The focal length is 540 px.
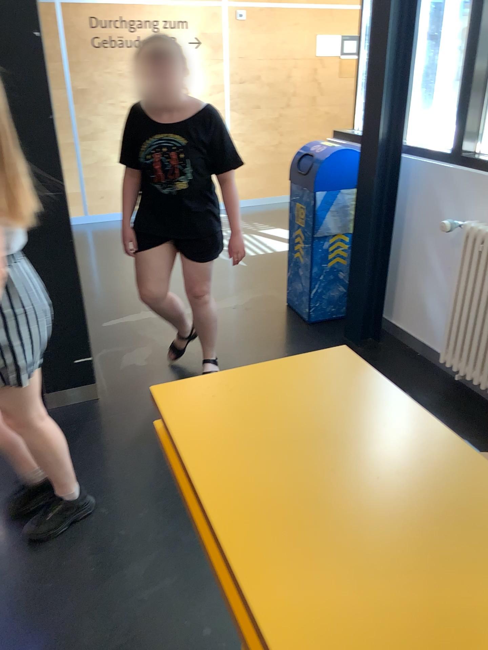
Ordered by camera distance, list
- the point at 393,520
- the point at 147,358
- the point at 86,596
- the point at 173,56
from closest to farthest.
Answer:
the point at 393,520 < the point at 86,596 < the point at 173,56 < the point at 147,358

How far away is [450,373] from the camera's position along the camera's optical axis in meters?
2.83

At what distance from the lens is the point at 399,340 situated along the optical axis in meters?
3.29

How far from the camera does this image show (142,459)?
2.31 m

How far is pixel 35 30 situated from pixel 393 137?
5.65ft

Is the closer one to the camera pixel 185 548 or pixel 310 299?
pixel 185 548

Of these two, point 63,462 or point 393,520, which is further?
point 63,462

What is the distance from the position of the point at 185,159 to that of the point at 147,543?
1562 millimetres

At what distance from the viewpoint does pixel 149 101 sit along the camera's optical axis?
237 centimetres

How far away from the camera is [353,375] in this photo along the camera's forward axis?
3.98ft

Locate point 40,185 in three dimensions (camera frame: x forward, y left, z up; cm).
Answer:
(200, 75, 49)

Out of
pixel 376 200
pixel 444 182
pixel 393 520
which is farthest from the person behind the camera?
pixel 376 200

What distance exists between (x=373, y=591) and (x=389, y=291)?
277 centimetres

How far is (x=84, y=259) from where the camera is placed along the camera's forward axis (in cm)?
430

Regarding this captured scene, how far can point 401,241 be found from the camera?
3.15 m

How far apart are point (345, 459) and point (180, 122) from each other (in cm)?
185

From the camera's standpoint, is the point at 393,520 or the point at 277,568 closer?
the point at 277,568

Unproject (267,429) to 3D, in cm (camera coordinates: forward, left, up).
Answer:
(104, -5, -21)

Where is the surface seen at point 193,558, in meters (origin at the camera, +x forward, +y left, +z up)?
(1.85, 0.17, -0.82)

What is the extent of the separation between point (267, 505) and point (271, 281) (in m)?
3.36

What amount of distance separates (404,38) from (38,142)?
1.74 metres

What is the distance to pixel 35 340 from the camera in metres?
1.63

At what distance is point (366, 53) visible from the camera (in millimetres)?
2615
